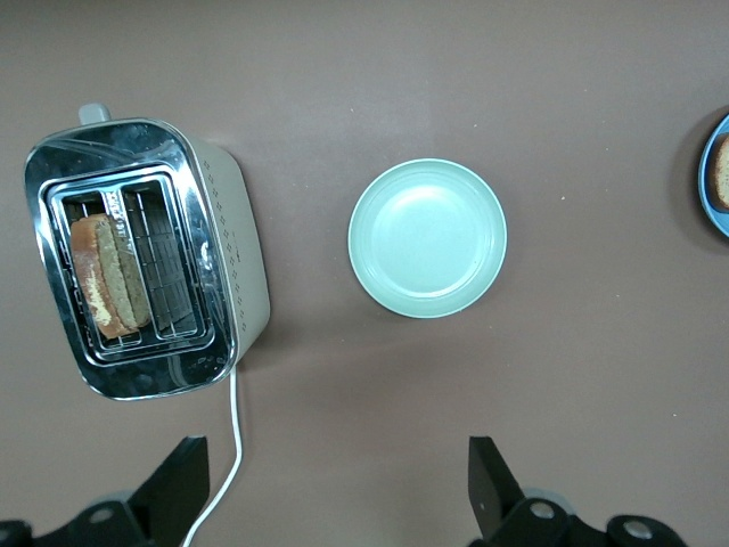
<question>Measure the slice @ [105, 264] for me, longest side.</question>
<answer>0.100 m.</answer>
<question>how far away is the plate @ [428, 222] from the camera in this shot</question>
<answer>0.564 m.</answer>
<question>How far is the toaster from me, looking through this camera?</question>
<answer>0.378 m.</answer>
<question>Determine the physical width of the plate @ [428, 222].</question>
<answer>0.198 m.</answer>
